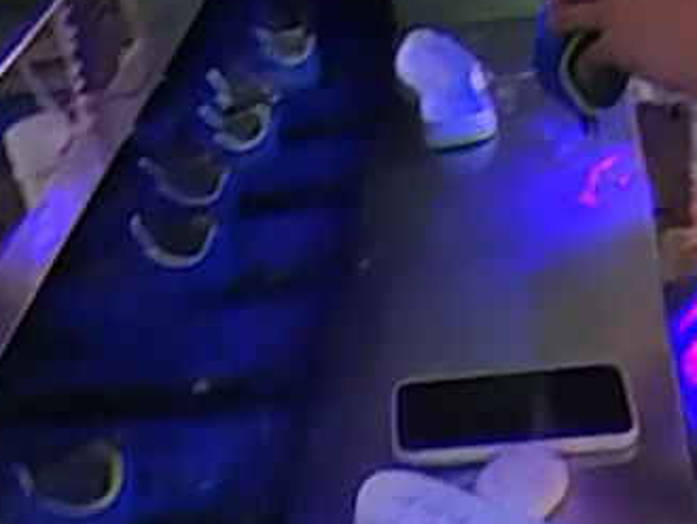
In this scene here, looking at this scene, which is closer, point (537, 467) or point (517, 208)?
point (537, 467)

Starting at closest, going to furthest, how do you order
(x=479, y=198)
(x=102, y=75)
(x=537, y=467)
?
(x=537, y=467) → (x=479, y=198) → (x=102, y=75)

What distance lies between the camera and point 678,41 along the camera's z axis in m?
0.805

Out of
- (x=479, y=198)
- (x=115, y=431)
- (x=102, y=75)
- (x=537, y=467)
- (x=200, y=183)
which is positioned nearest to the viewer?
(x=537, y=467)

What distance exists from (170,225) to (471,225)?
0.880 ft

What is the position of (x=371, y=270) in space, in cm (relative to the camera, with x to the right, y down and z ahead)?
(1.9, 0.7, 96.2)

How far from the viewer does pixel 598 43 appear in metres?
0.744

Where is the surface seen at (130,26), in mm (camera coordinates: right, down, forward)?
(-252, -272, 1416)

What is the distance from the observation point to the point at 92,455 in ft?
2.615

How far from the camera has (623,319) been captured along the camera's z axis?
3.566 ft

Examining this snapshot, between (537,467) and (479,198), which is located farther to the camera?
(479,198)

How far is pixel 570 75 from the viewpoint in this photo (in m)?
0.774

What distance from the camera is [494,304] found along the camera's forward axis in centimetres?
98.4

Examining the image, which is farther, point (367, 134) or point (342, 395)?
point (367, 134)

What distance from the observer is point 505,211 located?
40.21 inches

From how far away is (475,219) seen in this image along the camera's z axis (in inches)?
39.92

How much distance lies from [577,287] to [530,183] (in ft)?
0.338

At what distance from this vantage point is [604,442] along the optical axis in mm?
745

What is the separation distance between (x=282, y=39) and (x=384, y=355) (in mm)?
530

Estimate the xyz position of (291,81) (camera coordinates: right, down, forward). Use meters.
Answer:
(-0.065, -0.207, 1.391)

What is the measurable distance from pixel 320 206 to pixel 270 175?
0.150 meters

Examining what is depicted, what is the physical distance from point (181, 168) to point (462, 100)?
0.277 meters

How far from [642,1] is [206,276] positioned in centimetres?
46.1
